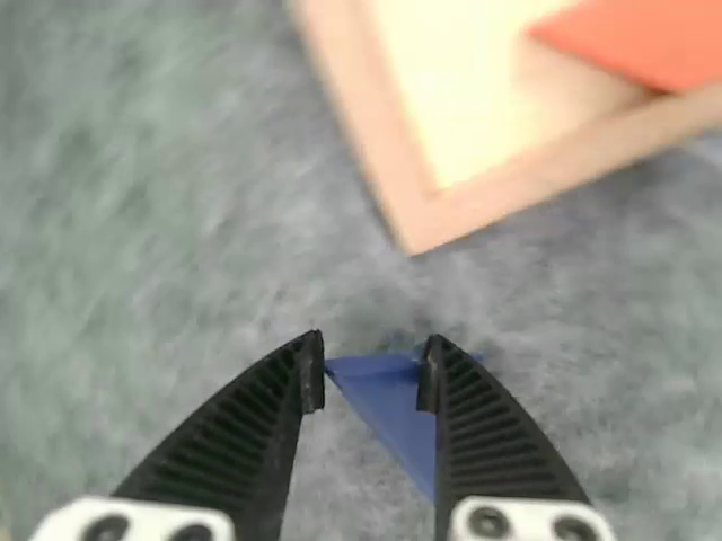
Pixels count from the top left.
The actual distance between pixel (85,188) and pixel (99,287) is close to 0.025 m.
The Euclidean distance from pixel (623,441) to pixel (531,377) measures 0.039 m.
The distance between the lens and pixel (308,441) is 0.147 m.
Pixel (85,188) appears at a camera distance of 0.115 m.
Pixel (293,131) lies at a distance from pixel (285,306) of about 0.044 m.
